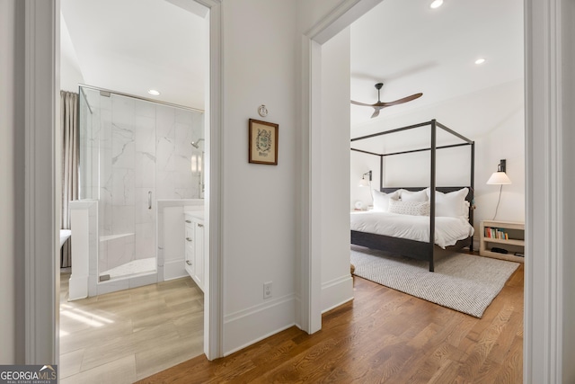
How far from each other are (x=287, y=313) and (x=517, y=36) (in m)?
3.90

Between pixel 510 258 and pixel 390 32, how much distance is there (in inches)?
147

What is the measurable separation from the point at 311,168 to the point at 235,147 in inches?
22.1

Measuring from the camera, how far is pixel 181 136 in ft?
11.3

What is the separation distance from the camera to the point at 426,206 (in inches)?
154

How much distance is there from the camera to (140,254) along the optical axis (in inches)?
124

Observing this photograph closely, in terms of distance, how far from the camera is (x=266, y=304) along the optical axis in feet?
5.33

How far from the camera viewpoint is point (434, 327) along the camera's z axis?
171cm

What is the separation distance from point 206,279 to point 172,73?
2.31 meters

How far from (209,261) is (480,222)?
14.7ft

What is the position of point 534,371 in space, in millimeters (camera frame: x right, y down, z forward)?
(877, 639, 791)

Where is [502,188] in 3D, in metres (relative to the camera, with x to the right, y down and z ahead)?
(3.73, -0.06, 3.86)

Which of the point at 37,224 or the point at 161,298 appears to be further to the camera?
the point at 161,298

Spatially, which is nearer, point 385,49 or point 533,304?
point 533,304

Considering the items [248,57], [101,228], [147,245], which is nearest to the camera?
[248,57]

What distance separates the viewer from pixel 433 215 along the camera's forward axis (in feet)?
9.22

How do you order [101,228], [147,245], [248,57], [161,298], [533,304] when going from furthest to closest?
[147,245]
[101,228]
[161,298]
[248,57]
[533,304]

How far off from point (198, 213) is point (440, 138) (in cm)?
470

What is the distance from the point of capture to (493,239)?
3592 mm

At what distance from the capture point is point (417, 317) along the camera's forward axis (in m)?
1.86

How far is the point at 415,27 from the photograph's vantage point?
2.44m

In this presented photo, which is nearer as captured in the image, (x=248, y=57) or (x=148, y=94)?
(x=248, y=57)

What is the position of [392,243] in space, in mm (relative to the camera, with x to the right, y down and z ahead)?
(1531, 749, 3252)
